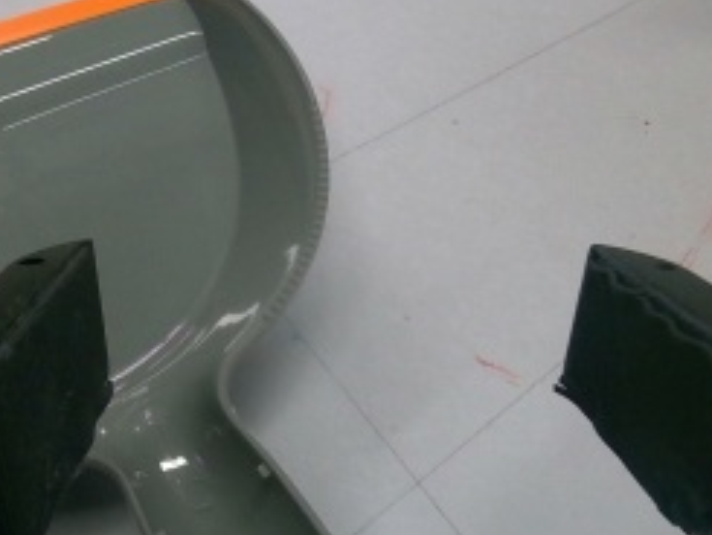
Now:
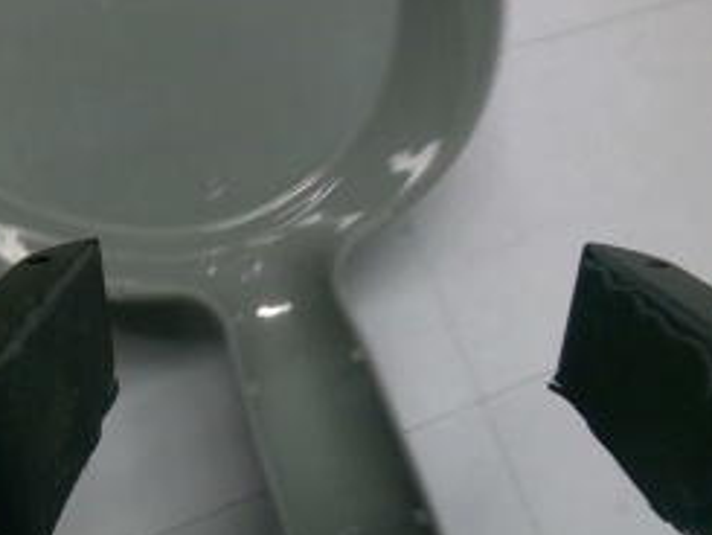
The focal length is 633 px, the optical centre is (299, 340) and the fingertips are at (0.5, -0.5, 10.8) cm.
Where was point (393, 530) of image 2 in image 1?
out of view
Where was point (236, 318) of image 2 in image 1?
[132, 474]
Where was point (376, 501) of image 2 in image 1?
out of view
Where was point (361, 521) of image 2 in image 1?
out of view
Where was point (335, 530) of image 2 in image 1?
out of view
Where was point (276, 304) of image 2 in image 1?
[174, 458]
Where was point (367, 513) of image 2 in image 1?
out of view
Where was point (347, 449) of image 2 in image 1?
out of view
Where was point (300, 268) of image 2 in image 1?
[189, 404]
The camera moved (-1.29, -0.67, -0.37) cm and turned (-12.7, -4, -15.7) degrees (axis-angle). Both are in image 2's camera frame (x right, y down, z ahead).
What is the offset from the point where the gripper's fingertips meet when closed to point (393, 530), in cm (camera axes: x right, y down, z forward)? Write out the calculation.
Same point in image 1: out of view, so can't triangulate
Estimated depth ≈ 12.8 cm
Right of the camera = (x - centre x) · depth / focal length = (393 - 299) · 12.8 / 633 = 1.9 cm
Down from the camera = (y - centre y) · depth / focal length = (530 - 340) · 12.8 / 633 = 3.8 cm
Offset = (right, down, depth) - fingertips = (1.9, 3.8, 12.8) - (0.5, -0.5, 10.8) = (1.4, 4.3, 2.0) cm
Between the fingers? no
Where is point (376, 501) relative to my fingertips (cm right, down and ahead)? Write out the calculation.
Same point in image 1: out of view, so can't triangulate
Estimated depth ≈ 12.9 cm
Right of the camera = (x - centre x) · depth / focal length = (376 - 299) · 12.9 / 633 = 1.6 cm
Down from the camera = (y - centre y) · depth / focal length = (501 - 340) · 12.9 / 633 = 3.3 cm
Offset = (right, down, depth) - fingertips = (1.6, 3.3, 12.9) - (0.5, -0.5, 10.8) = (1.1, 3.8, 2.1) cm
Between the fingers? no
